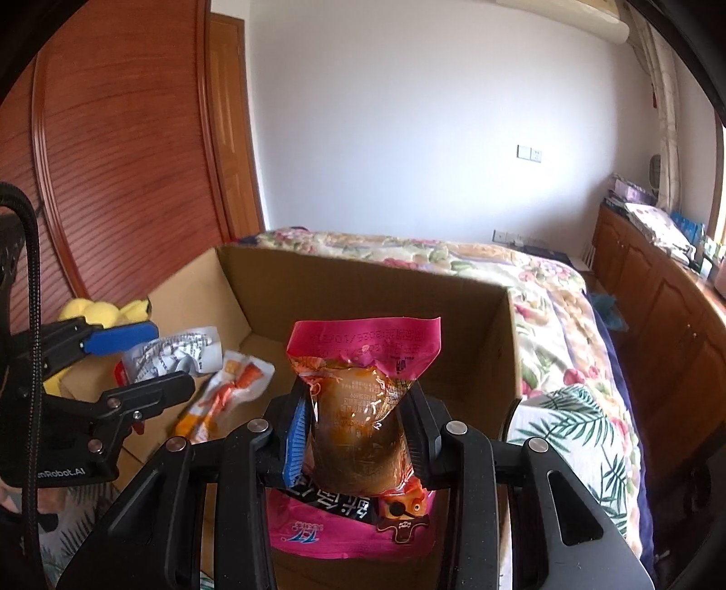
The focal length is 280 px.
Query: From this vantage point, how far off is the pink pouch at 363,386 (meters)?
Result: 0.092 m.
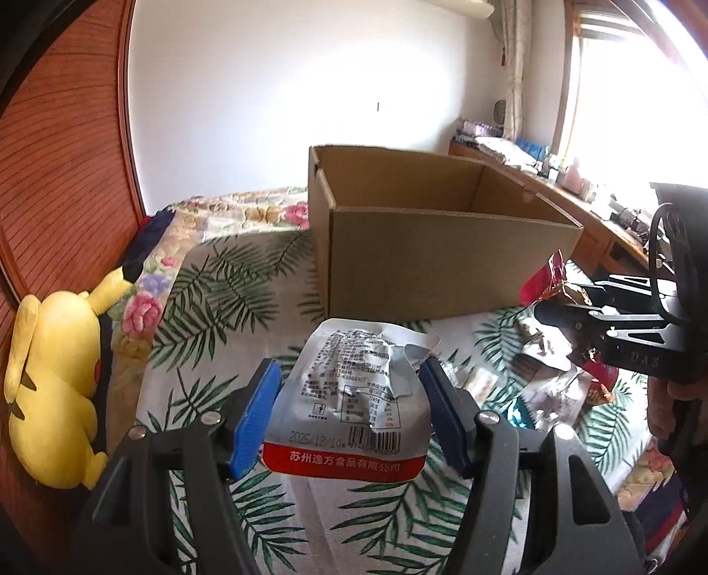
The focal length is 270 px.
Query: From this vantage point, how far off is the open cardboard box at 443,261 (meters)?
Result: 0.218 m.
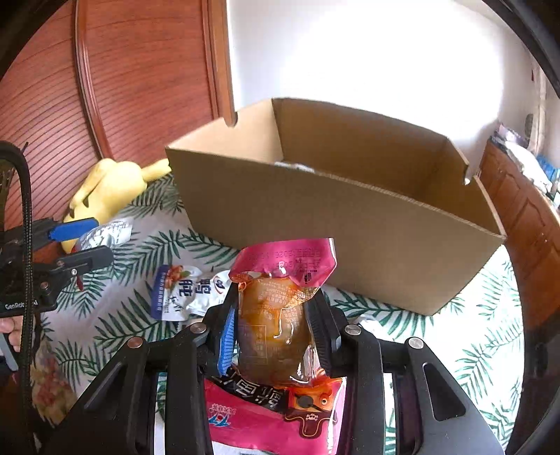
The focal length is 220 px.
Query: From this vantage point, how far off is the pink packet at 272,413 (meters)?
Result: 0.068 m.
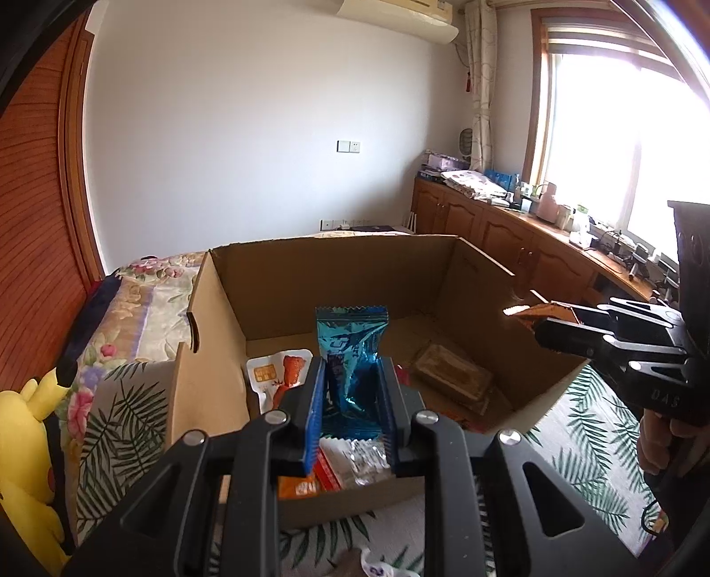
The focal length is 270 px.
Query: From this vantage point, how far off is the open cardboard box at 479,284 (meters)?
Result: 0.303 m.
